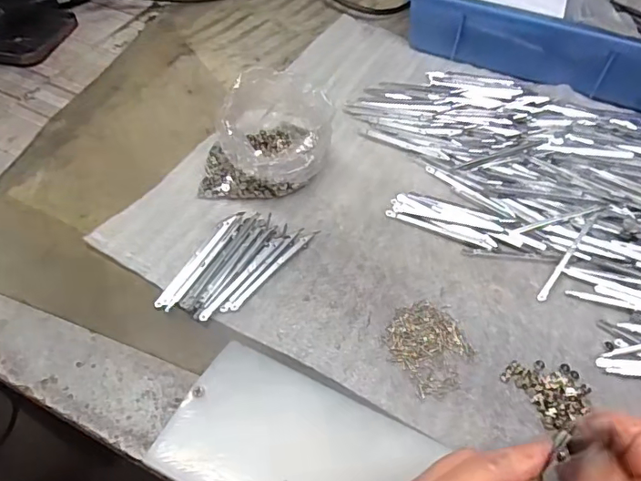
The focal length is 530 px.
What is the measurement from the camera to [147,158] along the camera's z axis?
48.1 cm

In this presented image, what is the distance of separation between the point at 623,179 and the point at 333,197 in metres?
0.24

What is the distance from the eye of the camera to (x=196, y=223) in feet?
1.42

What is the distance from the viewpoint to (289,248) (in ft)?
1.39

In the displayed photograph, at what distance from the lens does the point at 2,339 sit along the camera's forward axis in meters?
0.37

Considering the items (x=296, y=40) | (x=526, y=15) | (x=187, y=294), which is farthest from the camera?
(x=296, y=40)

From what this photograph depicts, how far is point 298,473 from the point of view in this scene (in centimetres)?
31.8

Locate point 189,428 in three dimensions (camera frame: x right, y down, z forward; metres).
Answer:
(-0.080, 0.115, 0.325)

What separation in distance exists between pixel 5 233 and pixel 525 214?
1.380 ft

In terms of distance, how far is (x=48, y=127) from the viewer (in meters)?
0.49

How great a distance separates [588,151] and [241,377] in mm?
346

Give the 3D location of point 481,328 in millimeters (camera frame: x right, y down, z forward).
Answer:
(117, 64, 388)

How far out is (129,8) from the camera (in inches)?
23.82

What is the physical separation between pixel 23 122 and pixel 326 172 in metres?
0.29

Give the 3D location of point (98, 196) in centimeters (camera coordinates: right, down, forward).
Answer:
(-18.8, -3.7, 45.1)

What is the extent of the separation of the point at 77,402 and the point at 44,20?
1.435 feet

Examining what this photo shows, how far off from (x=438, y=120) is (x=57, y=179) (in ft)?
1.13

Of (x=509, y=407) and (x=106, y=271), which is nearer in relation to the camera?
(x=509, y=407)

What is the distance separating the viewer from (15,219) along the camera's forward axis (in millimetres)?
426

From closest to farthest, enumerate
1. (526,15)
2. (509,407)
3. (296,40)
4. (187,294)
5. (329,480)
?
(329,480)
(509,407)
(187,294)
(526,15)
(296,40)

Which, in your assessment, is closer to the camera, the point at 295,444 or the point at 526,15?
the point at 295,444

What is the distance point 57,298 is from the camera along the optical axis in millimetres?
387

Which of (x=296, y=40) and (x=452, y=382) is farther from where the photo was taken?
(x=296, y=40)
